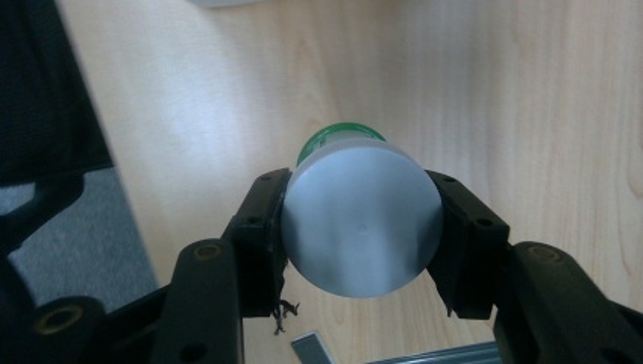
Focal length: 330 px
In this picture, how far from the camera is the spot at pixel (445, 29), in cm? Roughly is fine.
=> 19
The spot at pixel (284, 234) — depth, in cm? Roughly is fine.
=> 8
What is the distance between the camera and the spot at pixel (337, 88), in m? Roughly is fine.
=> 0.20
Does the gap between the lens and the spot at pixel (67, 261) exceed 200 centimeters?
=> no
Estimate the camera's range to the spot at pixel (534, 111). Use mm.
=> 212
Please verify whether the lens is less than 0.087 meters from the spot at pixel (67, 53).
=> no
